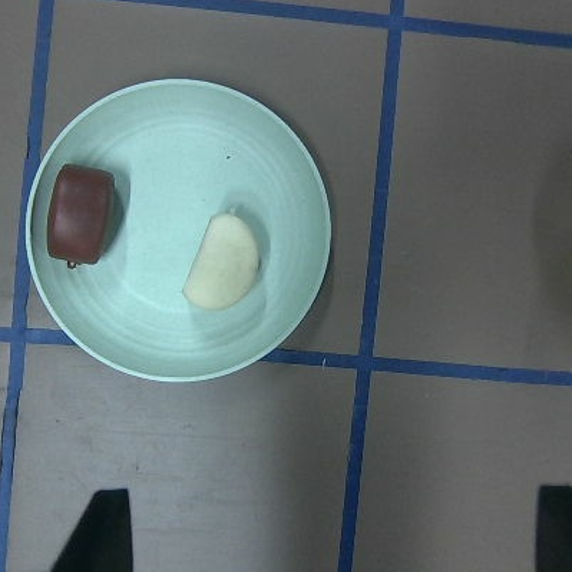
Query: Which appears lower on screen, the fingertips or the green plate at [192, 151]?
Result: the fingertips
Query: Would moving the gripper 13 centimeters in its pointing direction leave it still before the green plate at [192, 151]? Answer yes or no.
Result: yes
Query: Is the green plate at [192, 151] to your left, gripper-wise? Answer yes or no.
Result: yes
